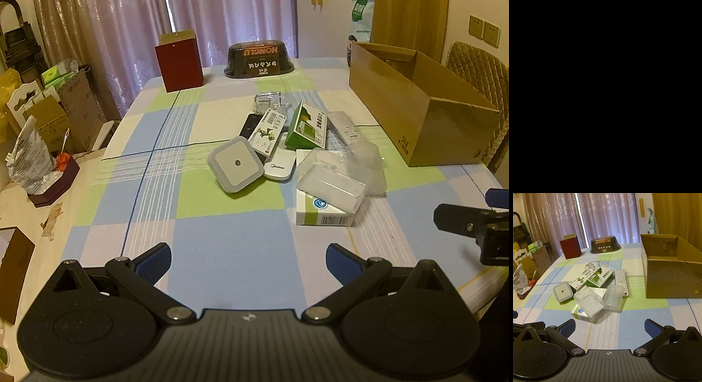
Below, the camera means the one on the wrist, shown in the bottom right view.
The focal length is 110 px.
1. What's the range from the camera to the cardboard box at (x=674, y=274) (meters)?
Somewhere near 0.245 meters.
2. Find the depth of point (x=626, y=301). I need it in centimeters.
Close to 32.4 centimeters.
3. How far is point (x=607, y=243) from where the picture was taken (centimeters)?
Maybe 65.3 centimeters.
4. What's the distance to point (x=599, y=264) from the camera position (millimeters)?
It's 550 millimeters away.
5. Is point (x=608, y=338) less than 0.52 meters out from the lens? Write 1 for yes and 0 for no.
1
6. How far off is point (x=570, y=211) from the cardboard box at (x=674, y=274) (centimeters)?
~166.4 centimeters
